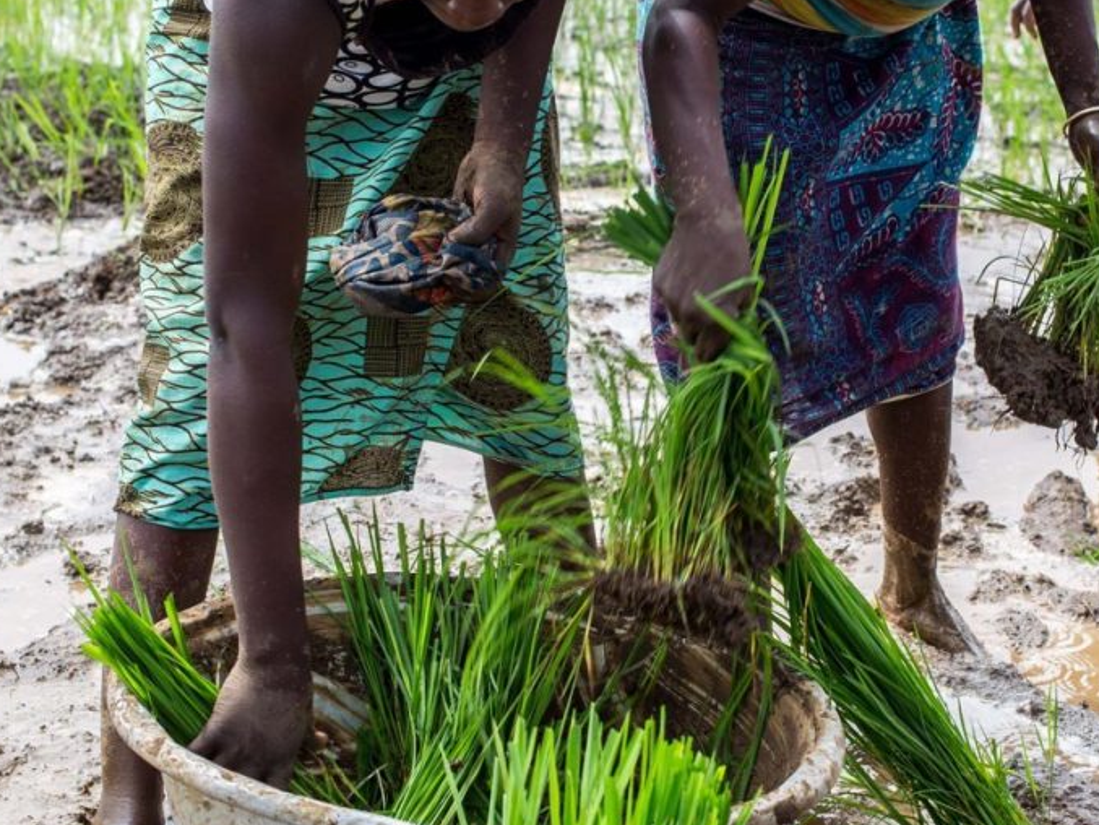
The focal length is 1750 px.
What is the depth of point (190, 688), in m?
1.967
